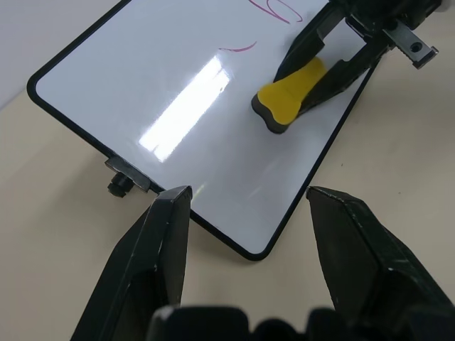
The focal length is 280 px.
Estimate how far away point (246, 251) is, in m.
0.187
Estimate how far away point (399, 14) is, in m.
0.177
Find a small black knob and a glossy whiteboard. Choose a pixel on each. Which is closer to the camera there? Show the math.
Small black knob: pixel (121, 185), depth ≈ 16.7 cm
Glossy whiteboard: pixel (161, 83), depth ≈ 19.0 cm
Depths: 16.7 < 19.0
Closer to the camera: small black knob
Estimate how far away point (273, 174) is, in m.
0.204
